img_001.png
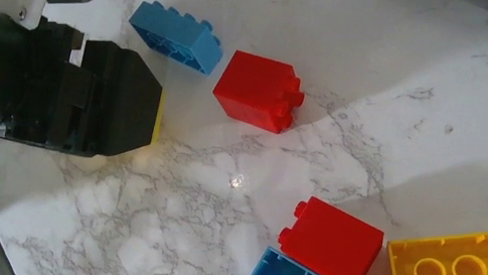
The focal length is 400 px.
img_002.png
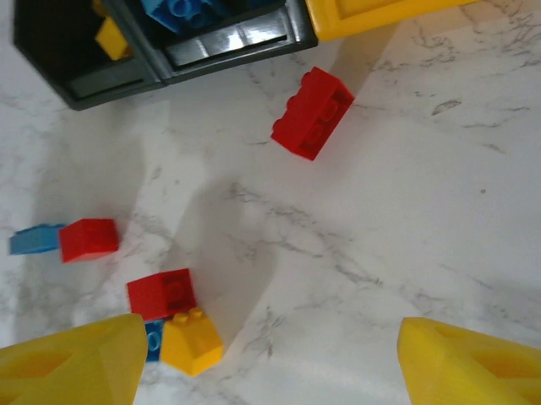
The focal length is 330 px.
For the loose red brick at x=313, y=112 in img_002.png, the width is 5cm.
